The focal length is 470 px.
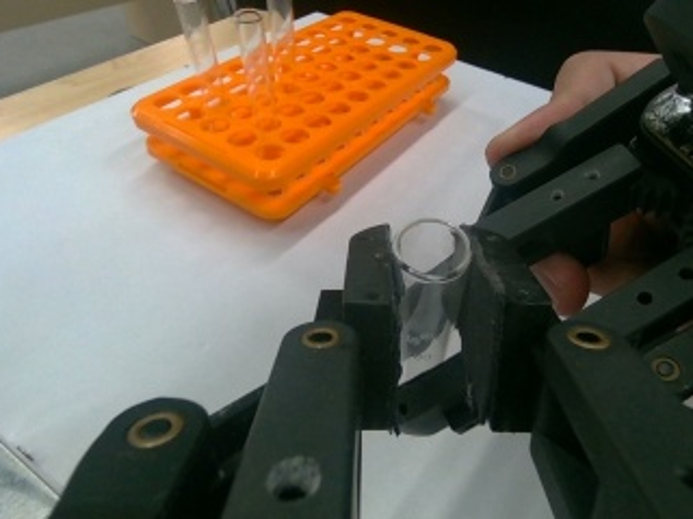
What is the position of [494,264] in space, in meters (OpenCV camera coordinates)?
(0.029, 0.001, 0.089)

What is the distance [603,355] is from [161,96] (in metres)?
0.322

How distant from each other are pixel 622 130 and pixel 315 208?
221 mm

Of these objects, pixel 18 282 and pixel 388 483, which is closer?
pixel 388 483

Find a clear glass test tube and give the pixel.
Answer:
(432, 284)

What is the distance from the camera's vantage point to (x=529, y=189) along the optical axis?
12.7 centimetres

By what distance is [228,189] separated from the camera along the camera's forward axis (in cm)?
30.1

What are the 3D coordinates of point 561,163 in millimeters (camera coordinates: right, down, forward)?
(59, -26, 124)

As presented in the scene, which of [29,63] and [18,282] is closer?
[18,282]

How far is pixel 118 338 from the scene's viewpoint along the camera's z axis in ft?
0.808

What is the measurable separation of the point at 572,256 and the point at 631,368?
0.082 metres

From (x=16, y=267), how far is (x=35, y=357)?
0.228 ft

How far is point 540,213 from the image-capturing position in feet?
0.392

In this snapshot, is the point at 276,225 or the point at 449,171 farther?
the point at 449,171

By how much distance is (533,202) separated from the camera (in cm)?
12.2

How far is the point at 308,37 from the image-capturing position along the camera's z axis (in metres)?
0.398

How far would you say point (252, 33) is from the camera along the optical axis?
0.830ft

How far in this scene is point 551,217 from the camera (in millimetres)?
118
